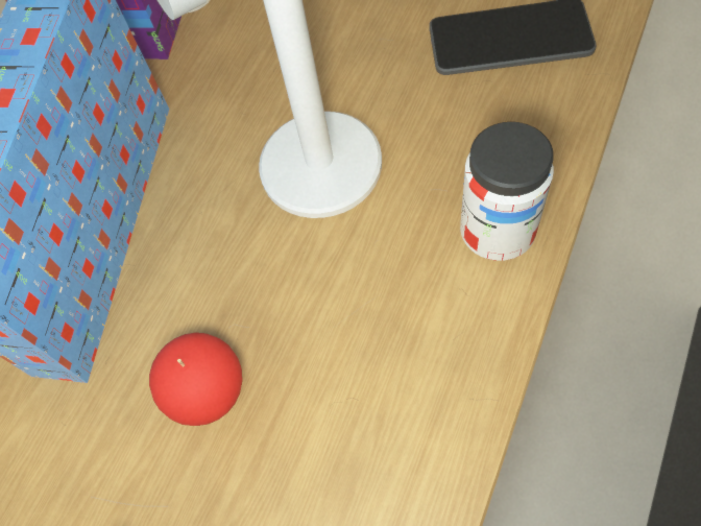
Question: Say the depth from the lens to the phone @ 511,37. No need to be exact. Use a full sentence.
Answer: The range from the camera to the phone @ 511,37 is 70 centimeters.

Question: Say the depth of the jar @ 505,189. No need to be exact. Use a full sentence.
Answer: The range from the camera to the jar @ 505,189 is 51 centimeters.

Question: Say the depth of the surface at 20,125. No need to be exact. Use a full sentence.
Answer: The range from the camera to the surface at 20,125 is 47 centimeters.

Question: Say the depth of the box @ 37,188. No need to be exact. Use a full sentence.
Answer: The range from the camera to the box @ 37,188 is 50 centimeters.

